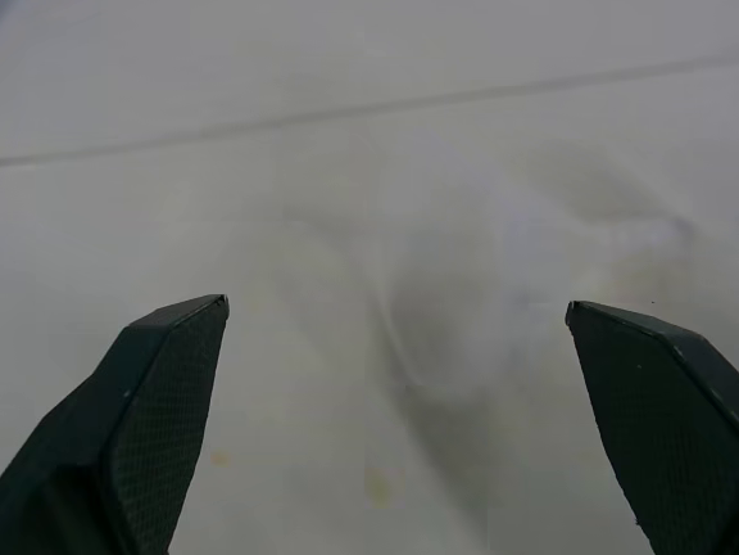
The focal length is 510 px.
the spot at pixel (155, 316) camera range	8.3 cm
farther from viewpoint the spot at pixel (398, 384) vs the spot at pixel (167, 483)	the spot at pixel (398, 384)
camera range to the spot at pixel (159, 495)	6.8 cm
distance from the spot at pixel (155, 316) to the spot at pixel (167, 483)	2.7 cm
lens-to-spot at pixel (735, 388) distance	6.4 cm
